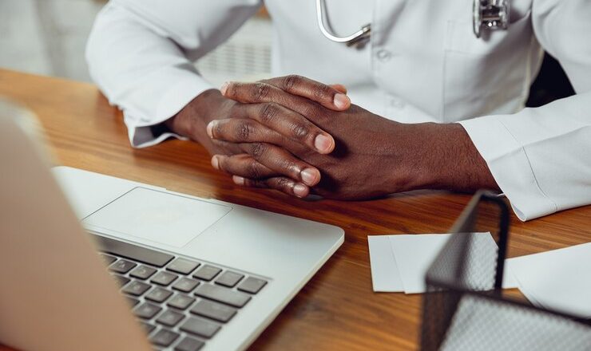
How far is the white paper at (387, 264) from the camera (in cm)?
57.5
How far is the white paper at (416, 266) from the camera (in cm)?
59.4
